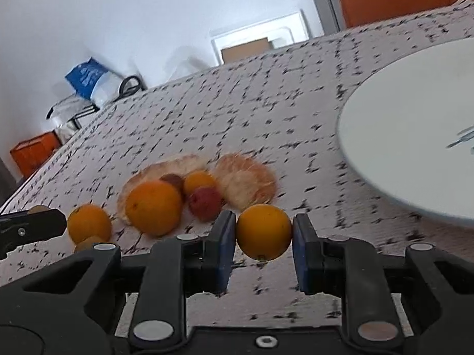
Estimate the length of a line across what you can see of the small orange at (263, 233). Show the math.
Physical span ≈ 1.9 cm
Edges: (263, 204), (263, 261)
Apparent span = 261 − 204 = 57 px
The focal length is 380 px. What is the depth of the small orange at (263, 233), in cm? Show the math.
Depth = focal length × physical span / apparent span = 380 × 1.9 / 57 = 12.7 cm
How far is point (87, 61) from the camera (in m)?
2.01
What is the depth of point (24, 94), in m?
2.20
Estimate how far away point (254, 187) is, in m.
0.26
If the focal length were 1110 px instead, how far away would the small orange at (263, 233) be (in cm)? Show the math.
Depth = focal length × physical span / apparent span = 1110 × 1.9 / 57 = 37.0 cm
